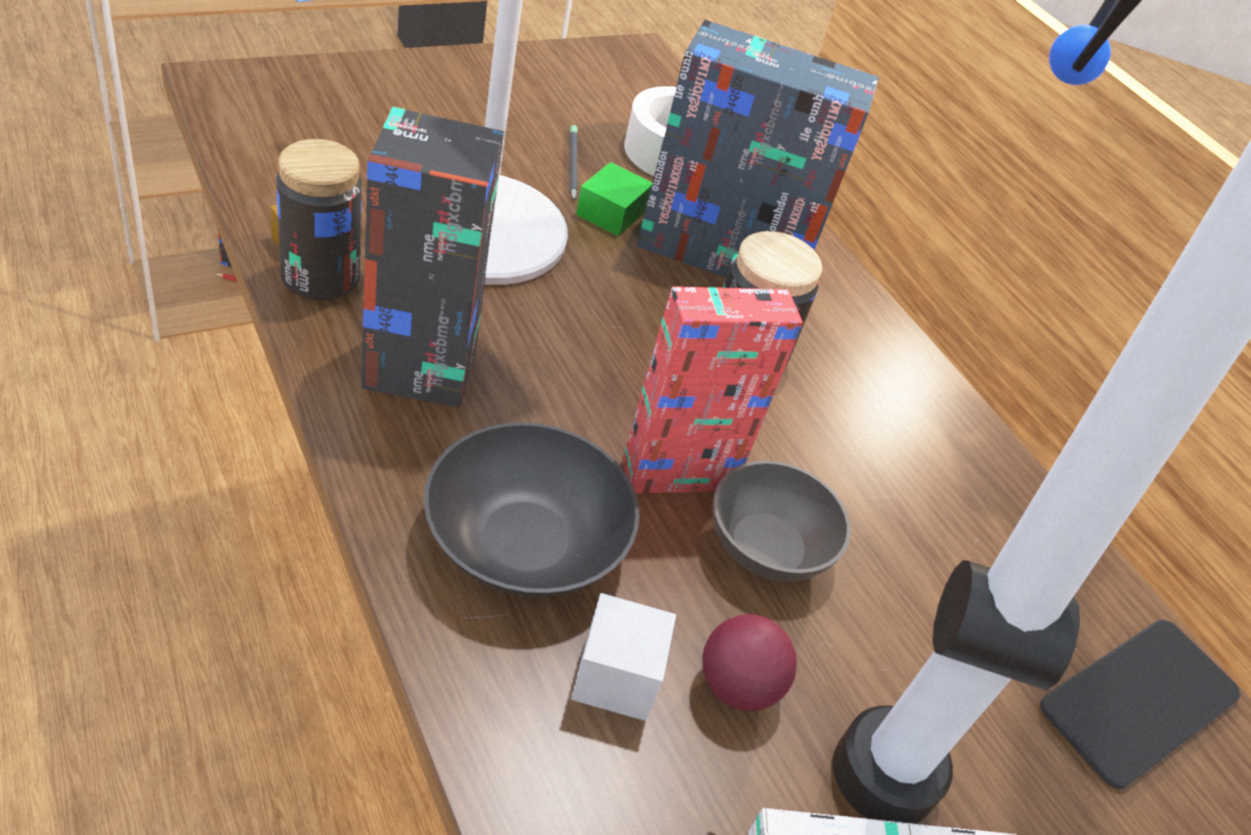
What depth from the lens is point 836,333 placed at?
1027 millimetres

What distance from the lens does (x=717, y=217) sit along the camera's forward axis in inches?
39.83

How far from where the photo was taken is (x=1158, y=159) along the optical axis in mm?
1110

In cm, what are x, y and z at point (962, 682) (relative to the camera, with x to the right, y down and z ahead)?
(18.4, 14.5, 60.1)

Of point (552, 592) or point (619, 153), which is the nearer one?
point (552, 592)

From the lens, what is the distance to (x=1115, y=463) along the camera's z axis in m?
0.498

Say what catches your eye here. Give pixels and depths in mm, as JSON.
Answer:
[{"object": "block", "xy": [614, 198], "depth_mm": 1049}, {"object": "box", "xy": [426, 253], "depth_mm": 765}]

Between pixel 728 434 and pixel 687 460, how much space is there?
0.124 ft

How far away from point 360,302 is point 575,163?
0.306 m

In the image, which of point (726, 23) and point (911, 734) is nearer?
point (911, 734)

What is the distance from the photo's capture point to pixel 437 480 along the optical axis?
771 millimetres

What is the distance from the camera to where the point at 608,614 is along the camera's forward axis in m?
0.704

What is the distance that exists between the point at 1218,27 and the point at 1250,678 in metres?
3.045

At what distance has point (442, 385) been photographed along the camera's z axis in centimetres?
85.5

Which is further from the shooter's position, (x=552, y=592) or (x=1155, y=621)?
(x=1155, y=621)

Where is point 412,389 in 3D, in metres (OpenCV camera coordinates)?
(-0.167, -0.022, 0.861)

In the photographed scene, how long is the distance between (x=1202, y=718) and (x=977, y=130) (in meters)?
0.764

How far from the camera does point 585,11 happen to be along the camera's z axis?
3.031m
